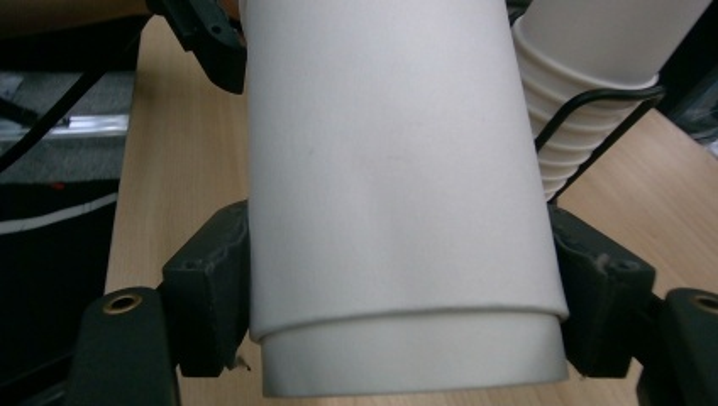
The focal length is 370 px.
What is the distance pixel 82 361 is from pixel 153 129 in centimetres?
30.8

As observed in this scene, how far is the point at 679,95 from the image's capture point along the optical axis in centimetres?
126.1

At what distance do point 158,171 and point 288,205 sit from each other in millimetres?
257

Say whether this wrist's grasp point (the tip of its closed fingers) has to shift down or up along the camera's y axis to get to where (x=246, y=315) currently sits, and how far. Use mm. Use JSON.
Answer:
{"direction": "down", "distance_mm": 18}

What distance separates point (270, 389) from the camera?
0.070 m

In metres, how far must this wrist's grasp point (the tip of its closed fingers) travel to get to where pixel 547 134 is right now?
0.149

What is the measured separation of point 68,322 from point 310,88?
12.87 inches

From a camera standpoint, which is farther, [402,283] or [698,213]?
[698,213]

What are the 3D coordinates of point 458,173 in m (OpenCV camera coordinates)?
(0.018, -0.005, 0.067)

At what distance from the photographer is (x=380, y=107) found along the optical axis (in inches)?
2.69

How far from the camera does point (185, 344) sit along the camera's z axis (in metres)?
0.070

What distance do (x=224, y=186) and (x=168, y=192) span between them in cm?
3.9

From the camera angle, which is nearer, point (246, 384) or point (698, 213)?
point (246, 384)

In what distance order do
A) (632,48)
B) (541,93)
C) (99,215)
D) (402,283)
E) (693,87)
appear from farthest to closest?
(693,87) → (99,215) → (541,93) → (632,48) → (402,283)

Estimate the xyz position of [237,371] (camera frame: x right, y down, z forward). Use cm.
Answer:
(-6.3, 8.9, 19.3)

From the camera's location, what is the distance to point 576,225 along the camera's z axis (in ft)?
0.268

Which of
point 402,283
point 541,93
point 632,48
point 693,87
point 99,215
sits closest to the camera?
point 402,283

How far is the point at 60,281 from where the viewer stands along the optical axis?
29.7 cm

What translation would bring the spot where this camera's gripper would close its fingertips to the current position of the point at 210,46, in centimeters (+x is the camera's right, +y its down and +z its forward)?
(-5.9, -6.0, 1.3)

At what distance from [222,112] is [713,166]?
521 mm

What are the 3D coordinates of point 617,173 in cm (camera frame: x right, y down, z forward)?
(25.7, -2.9, 36.2)

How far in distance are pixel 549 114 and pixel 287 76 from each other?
0.624 feet

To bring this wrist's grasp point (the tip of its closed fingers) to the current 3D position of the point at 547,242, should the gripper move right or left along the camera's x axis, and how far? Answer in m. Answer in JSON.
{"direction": "right", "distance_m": 0.029}

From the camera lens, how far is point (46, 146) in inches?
43.06

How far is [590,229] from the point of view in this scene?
0.080m

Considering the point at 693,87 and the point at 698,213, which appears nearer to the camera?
the point at 698,213

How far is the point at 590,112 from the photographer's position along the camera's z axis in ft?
0.679
